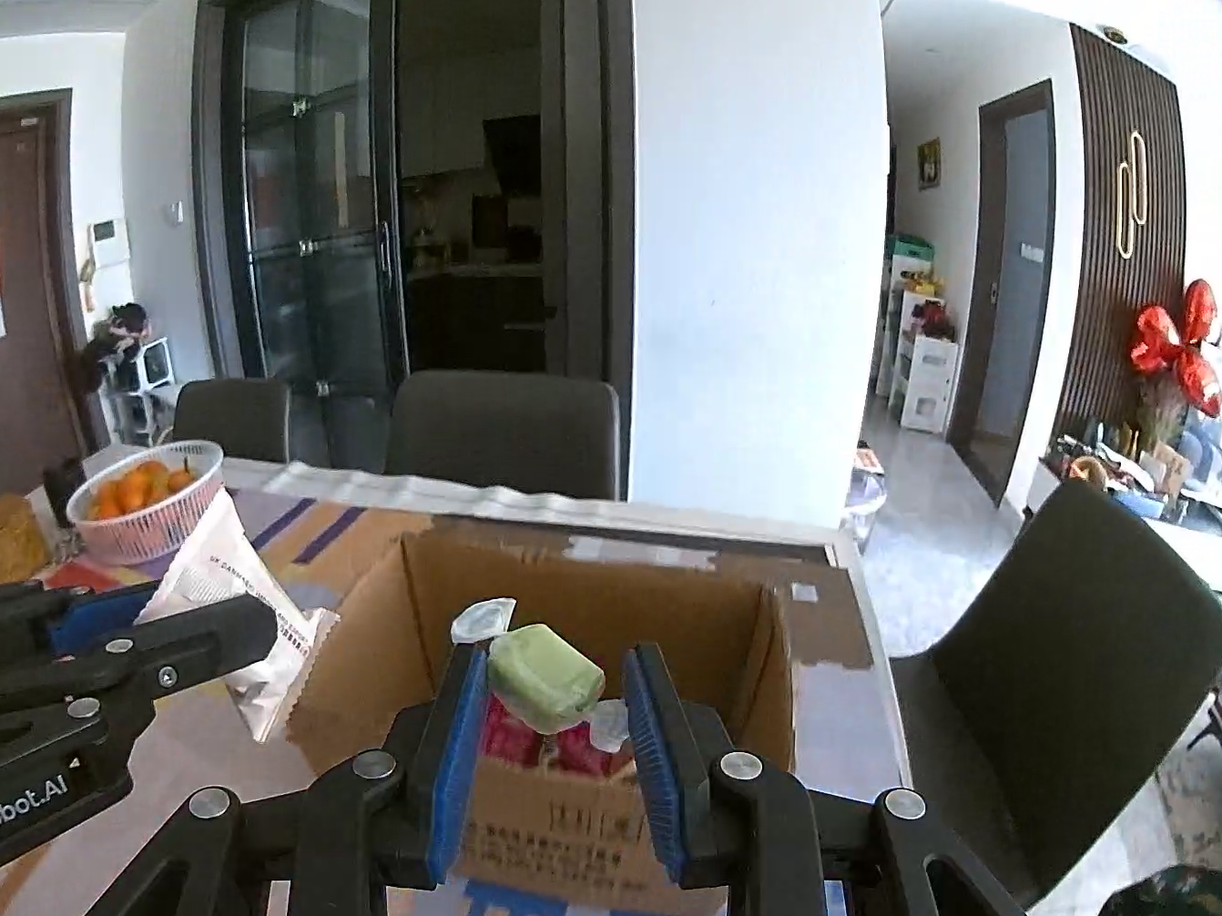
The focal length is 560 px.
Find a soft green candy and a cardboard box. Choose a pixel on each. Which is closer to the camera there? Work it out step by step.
Soft green candy: at (544, 680), depth ≈ 11.3 cm
Cardboard box: at (570, 837), depth ≈ 21.4 cm
Compare the depths: 11.3 < 21.4
Closer to the camera: soft green candy
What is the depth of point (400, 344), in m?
1.63
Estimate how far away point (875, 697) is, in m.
0.39
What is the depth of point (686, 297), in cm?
123.2
